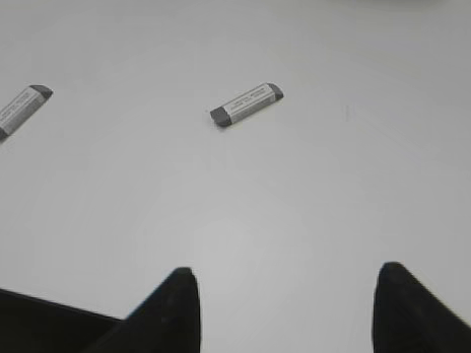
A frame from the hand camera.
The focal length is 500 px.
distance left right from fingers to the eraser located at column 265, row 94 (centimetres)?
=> left: 1.3cm
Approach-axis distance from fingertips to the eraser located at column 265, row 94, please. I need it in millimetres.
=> about 316mm
